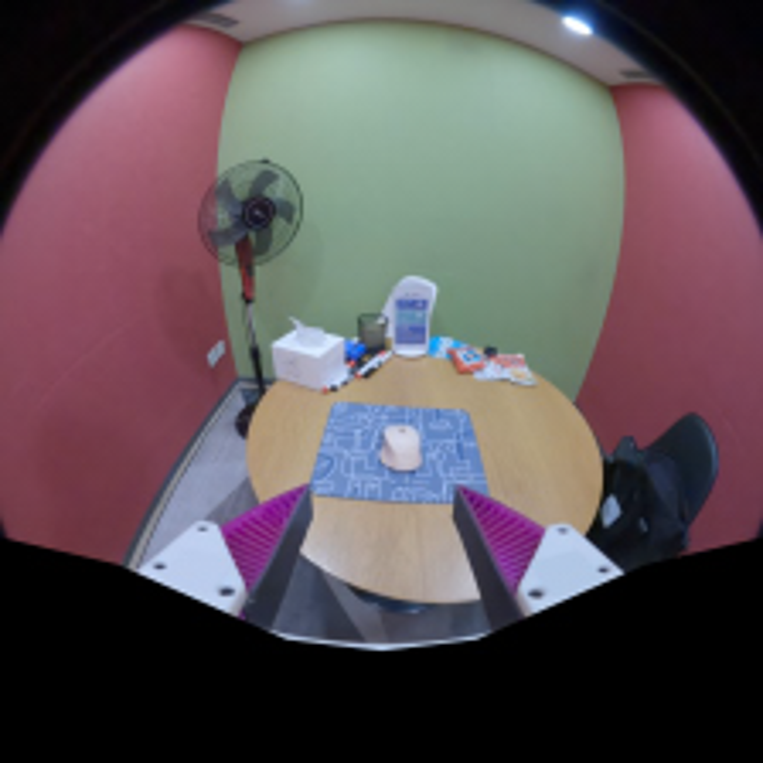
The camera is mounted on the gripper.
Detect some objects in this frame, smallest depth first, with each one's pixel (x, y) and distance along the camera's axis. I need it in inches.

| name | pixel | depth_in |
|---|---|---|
| white computer mouse | [400, 444] | 19.5 |
| blue patterned mat | [345, 464] | 19.9 |
| white tissue box | [294, 362] | 26.9 |
| snack packet | [488, 372] | 31.2 |
| snack packet | [468, 359] | 32.0 |
| dark mesh pen holder | [372, 328] | 32.3 |
| white electronic device | [410, 338] | 33.0 |
| black standing fan | [250, 212] | 35.0 |
| snack packet | [437, 345] | 36.2 |

